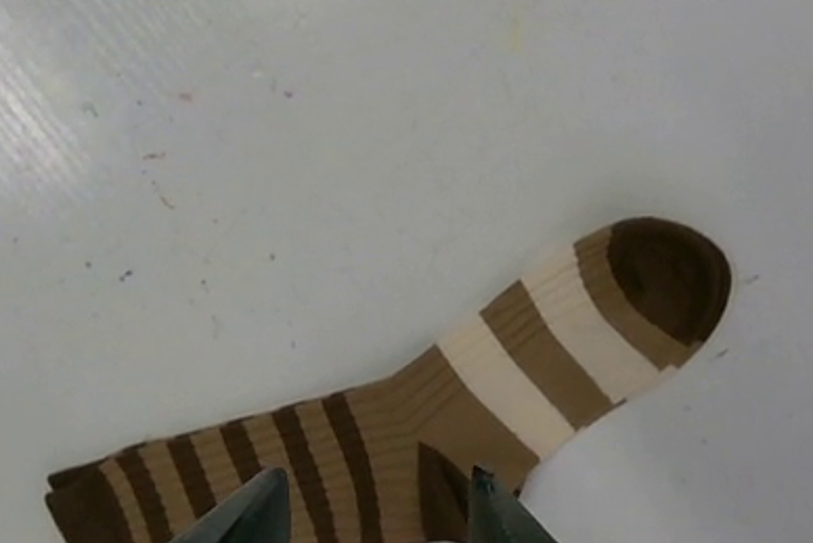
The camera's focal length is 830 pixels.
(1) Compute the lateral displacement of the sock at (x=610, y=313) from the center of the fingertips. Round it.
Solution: 4 in to the right.
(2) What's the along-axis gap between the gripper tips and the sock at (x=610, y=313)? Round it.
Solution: 7 in.
